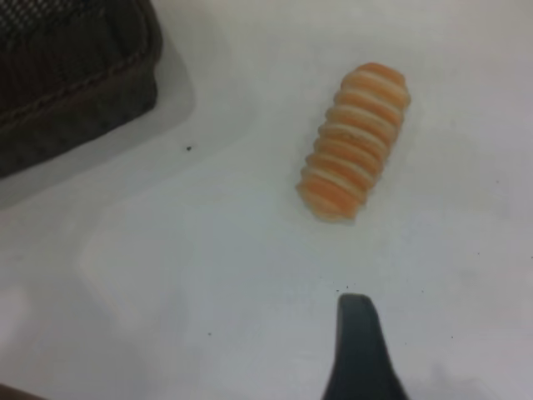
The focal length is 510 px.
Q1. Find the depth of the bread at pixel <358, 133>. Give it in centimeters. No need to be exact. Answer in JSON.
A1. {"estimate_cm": 42}

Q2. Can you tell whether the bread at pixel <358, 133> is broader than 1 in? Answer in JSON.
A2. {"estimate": true}

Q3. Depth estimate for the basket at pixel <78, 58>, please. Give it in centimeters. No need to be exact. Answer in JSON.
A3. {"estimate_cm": 52}

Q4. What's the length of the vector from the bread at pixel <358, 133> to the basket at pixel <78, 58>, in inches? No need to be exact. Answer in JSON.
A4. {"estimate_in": 12}

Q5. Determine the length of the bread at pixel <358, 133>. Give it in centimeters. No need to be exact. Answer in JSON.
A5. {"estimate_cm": 15}

